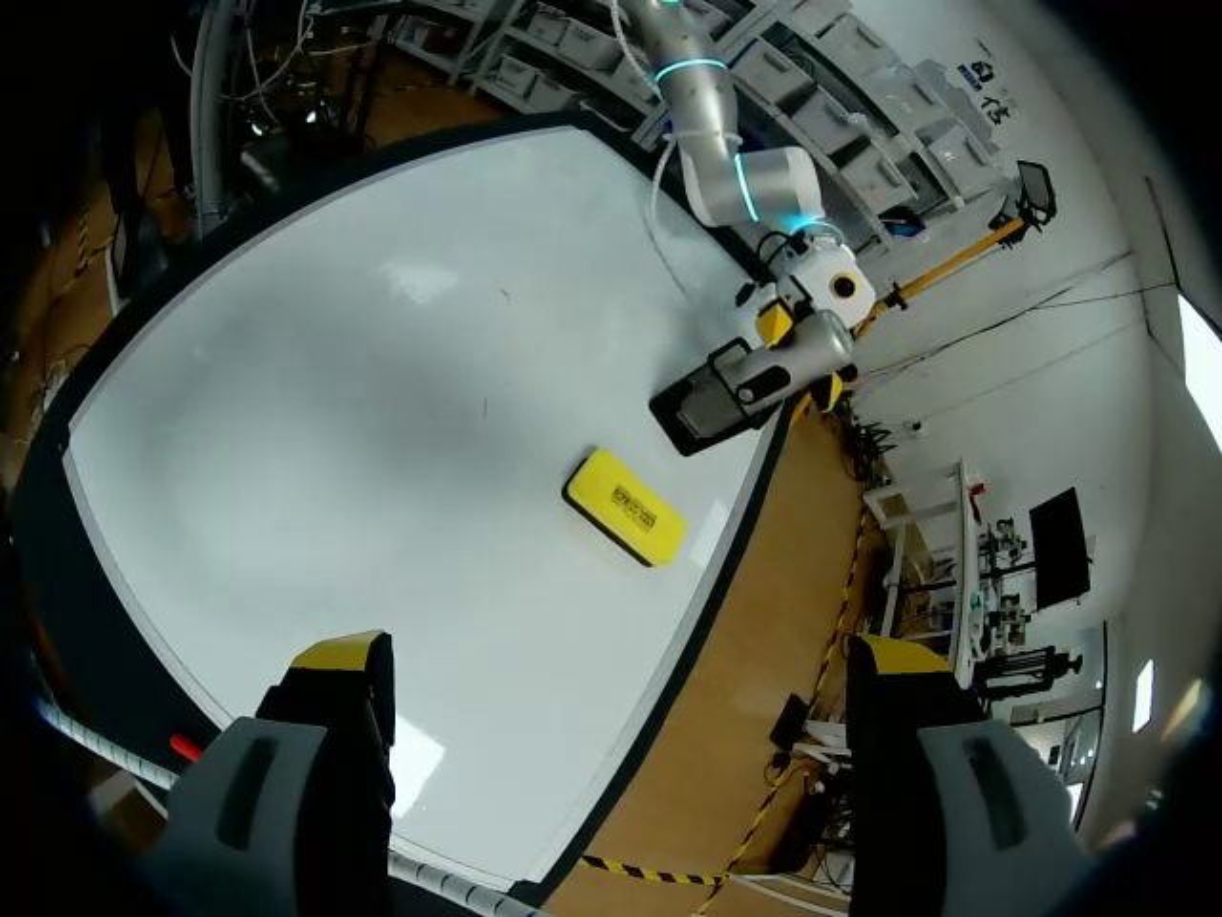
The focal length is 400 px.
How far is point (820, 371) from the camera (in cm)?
28.5
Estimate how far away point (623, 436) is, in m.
0.384
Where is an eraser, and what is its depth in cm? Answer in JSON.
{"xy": [625, 505], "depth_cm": 33.5}
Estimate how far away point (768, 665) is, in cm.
143.0
